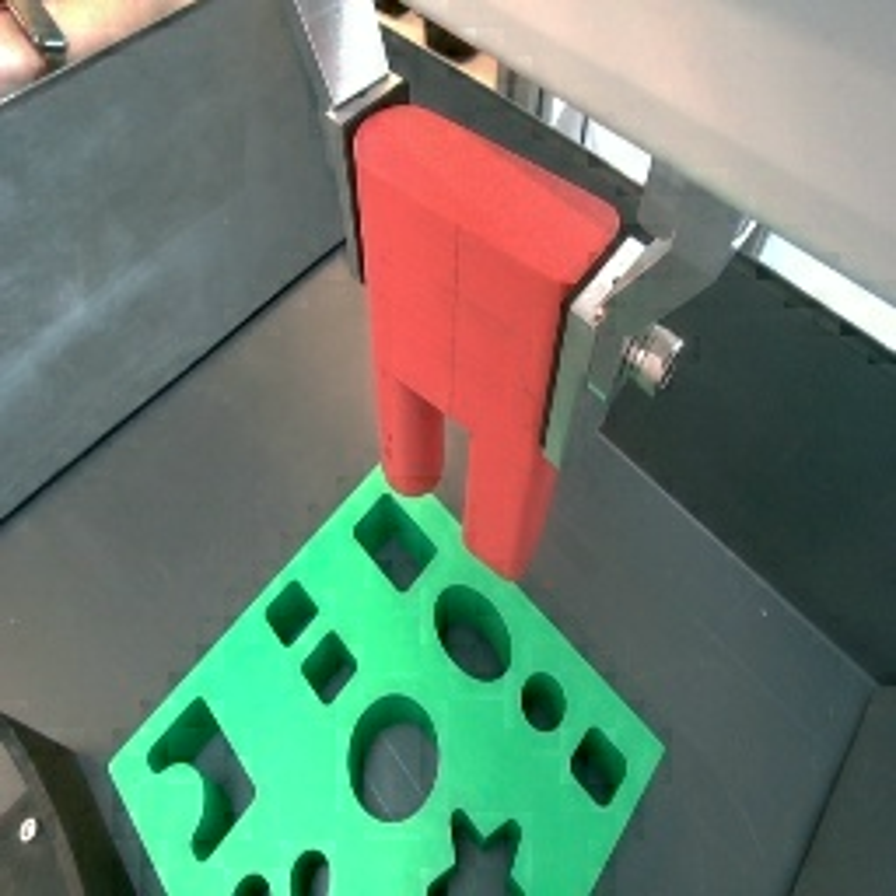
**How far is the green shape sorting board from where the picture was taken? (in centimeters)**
35.1 centimetres

